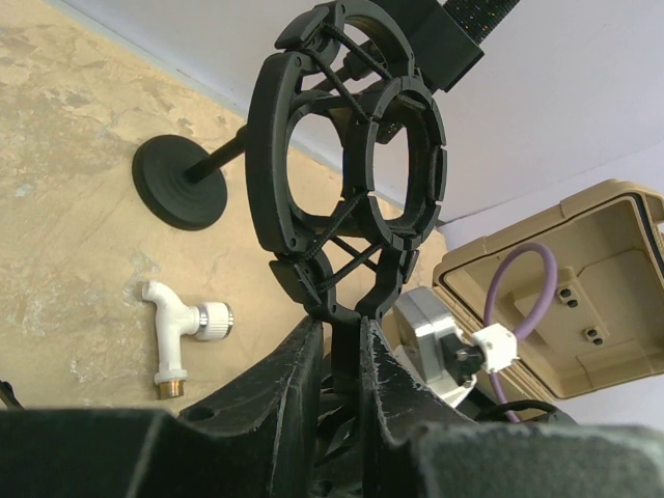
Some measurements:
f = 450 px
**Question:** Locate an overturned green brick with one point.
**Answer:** There isn't an overturned green brick in this view.

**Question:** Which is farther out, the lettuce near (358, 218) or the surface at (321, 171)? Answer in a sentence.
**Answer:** The camera can't see the lettuce from here.

